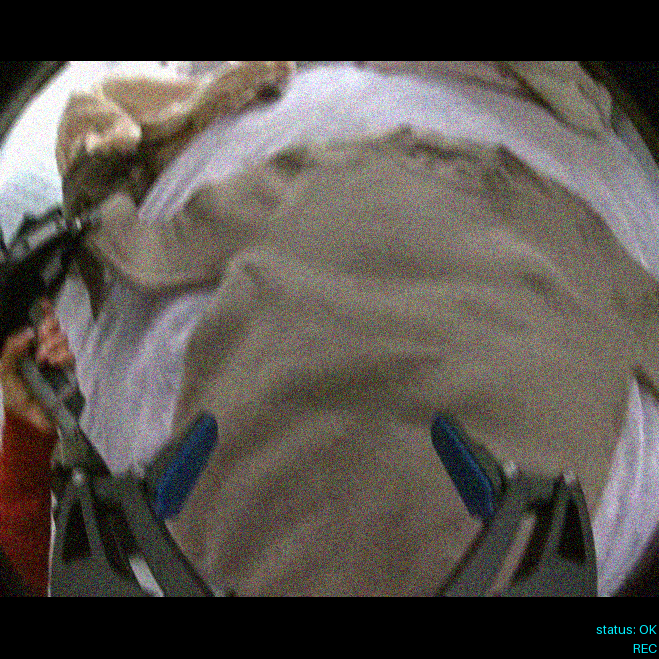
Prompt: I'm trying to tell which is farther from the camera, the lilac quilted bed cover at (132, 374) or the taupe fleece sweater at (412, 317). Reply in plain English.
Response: Farther: the lilac quilted bed cover

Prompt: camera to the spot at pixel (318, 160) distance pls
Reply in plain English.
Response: The depth is 8.2 inches.

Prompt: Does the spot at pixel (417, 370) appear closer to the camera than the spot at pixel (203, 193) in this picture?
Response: Yes.

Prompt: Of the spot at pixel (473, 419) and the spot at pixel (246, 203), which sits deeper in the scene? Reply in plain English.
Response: The spot at pixel (246, 203) is the more distant one.

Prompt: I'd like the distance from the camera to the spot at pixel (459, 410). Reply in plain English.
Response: It's roughly 5.1 inches from the lens.

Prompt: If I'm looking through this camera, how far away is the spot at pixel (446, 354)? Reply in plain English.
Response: I'd say 5.4 inches.

